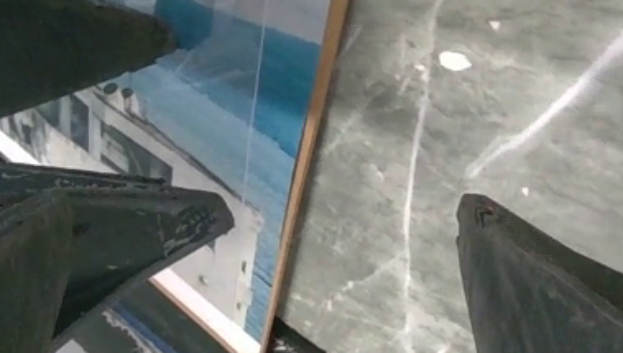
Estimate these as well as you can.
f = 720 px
what is distance of pixel 469,281 to the camera
Give it in cm. Round it.
=> 14
If you measured straight from pixel 390,286 to pixel 469,281 with a ruler, what would you get? Give it in cm. Round it.
=> 9
Depth of pixel 438,76 from the viewer? Give it in cm. Round it.
=> 19
Is pixel 36,183 less than 24 centimetres away from where the picture was taken?
=> Yes
